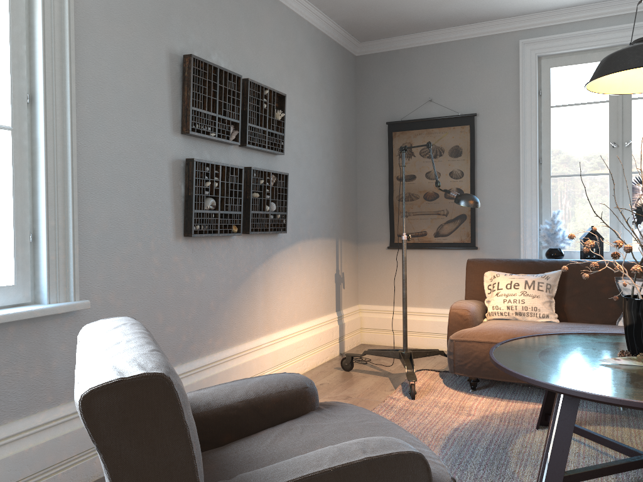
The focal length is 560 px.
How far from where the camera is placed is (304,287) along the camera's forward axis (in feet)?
13.8

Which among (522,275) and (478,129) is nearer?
(522,275)

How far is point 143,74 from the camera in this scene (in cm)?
270

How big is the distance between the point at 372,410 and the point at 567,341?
1093 millimetres

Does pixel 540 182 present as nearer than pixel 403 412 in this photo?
No

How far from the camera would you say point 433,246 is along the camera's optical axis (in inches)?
190

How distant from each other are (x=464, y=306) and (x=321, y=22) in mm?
2470

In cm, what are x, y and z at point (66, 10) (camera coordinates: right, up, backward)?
(-103, 92, -226)

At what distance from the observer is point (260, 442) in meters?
1.71

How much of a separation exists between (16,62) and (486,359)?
9.40ft

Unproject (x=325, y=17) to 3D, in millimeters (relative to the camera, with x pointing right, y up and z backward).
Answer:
(32, 1733, -4394)

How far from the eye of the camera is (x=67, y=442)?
225 centimetres

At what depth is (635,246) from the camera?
13.9 feet

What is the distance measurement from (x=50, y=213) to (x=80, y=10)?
883mm

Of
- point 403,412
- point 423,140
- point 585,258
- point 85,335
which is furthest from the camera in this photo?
point 423,140

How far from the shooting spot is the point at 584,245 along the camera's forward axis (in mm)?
2389

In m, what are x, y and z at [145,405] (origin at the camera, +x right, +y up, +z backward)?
(-0.33, -0.32, -1.06)

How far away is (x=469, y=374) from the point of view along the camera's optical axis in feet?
11.3

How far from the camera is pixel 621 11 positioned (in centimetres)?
418

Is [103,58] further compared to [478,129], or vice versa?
[478,129]

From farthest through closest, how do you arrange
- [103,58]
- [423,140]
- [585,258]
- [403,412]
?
[423,140] > [585,258] > [403,412] > [103,58]

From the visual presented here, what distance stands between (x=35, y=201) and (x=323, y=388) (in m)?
2.19

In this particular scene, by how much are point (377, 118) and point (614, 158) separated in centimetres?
196
